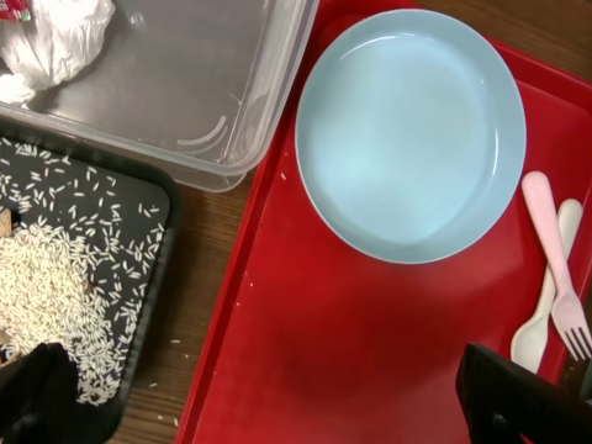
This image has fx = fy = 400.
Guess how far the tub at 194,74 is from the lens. 27.7 centimetres
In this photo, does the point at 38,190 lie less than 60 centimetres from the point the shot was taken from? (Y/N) Y
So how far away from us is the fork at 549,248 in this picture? 34.3 centimetres
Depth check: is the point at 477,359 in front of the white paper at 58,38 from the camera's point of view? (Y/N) Y
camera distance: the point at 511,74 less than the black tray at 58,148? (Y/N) N
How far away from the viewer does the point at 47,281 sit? 26.0 centimetres
